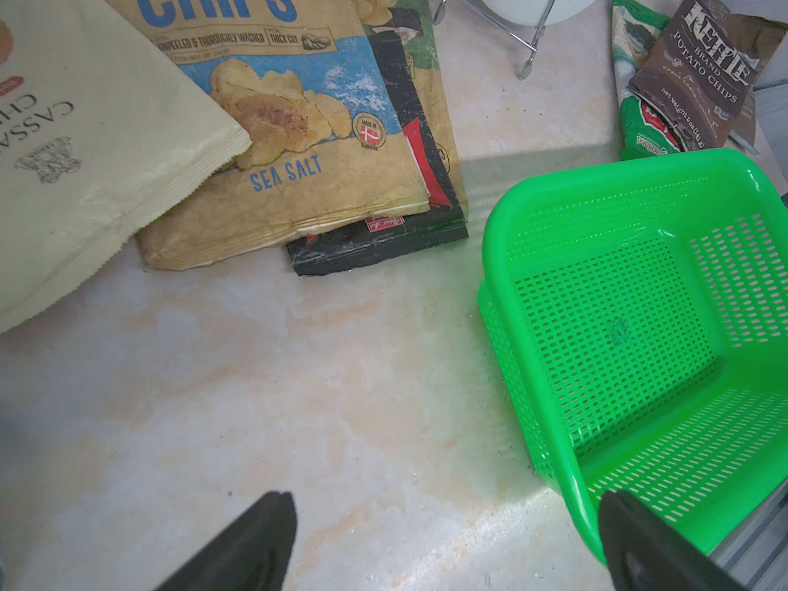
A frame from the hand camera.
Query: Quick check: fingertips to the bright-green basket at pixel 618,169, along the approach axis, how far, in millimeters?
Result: 223 mm
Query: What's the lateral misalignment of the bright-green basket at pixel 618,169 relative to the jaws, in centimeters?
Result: right 14.6 cm
